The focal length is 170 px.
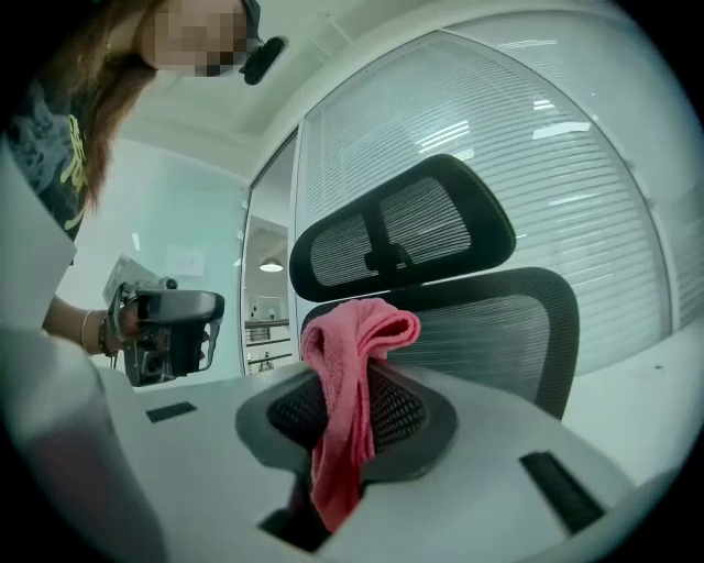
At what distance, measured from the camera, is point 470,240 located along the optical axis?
16.3 cm

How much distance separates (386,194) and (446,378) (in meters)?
0.24

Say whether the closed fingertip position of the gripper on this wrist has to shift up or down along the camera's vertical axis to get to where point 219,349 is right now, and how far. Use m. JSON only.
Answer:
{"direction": "down", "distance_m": 0.498}

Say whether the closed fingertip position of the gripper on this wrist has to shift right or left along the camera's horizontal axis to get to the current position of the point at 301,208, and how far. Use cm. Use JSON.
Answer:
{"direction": "left", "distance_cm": 22.8}

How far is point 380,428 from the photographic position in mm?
79

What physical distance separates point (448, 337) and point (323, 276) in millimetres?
247

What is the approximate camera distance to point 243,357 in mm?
1128

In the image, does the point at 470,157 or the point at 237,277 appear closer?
the point at 470,157

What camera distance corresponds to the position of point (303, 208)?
0.71m

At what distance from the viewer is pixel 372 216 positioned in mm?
252

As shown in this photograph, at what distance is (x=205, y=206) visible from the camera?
1092mm

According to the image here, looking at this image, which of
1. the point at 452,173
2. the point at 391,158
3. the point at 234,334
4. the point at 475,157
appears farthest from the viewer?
the point at 234,334

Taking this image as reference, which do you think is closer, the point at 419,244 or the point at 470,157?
the point at 419,244

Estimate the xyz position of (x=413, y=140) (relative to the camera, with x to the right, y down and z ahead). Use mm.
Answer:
(186, -424, 409)

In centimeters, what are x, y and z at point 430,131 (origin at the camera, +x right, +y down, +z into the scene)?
(23.2, -43.5, 37.2)

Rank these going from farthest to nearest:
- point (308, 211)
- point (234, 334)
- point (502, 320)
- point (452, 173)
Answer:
point (234, 334), point (308, 211), point (502, 320), point (452, 173)

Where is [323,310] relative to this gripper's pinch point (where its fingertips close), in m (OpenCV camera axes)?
(-0.066, 0.031, 0.301)

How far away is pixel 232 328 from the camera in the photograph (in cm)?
113.2

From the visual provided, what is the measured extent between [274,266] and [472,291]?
3.77 m

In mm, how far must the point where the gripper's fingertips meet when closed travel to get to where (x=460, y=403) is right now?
76

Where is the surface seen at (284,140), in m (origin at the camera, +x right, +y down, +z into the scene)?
(-0.547, -1.095, 1.044)

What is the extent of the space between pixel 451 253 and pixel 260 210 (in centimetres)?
204.0

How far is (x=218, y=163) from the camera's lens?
1.21 meters

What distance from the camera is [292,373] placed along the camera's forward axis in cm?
8.1

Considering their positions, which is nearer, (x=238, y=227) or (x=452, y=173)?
(x=452, y=173)

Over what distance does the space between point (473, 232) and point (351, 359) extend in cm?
17.6

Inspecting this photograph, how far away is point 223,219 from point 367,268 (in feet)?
5.20
